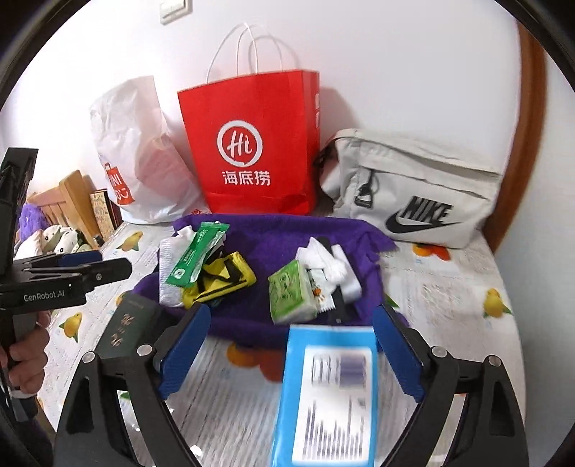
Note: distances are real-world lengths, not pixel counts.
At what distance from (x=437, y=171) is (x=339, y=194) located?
0.599 ft

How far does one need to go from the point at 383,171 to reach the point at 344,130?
92mm

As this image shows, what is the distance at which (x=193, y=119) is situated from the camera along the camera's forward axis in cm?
31.8

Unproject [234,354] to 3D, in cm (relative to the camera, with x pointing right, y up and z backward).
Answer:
(-7.2, -13.6, -24.3)

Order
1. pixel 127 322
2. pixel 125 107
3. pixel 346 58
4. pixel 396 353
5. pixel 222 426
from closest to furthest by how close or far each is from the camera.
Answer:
1. pixel 396 353
2. pixel 222 426
3. pixel 127 322
4. pixel 125 107
5. pixel 346 58

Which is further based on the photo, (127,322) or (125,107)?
(125,107)

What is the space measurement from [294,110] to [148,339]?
36.2 centimetres

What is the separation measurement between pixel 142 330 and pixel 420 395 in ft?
0.875

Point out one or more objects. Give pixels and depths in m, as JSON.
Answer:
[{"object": "blue box", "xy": [330, 392], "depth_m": 0.158}, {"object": "yellow pouch", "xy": [222, 280], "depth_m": 0.286}, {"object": "green tissue pack", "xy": [291, 295], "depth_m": 0.258}, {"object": "purple towel", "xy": [273, 234], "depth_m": 0.389}, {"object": "green sachet", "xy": [196, 255], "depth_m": 0.299}]

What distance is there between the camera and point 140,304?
22.5 centimetres

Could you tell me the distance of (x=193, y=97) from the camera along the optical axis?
290 millimetres

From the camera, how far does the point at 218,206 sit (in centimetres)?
44.8

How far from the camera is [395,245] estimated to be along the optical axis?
0.347 m

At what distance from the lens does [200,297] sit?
0.265 m

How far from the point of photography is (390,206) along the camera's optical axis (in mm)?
330

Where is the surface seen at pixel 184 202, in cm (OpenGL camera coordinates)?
(-23.2, 8.9, -42.8)

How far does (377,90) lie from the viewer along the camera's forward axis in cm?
32.9

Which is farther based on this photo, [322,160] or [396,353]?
[322,160]
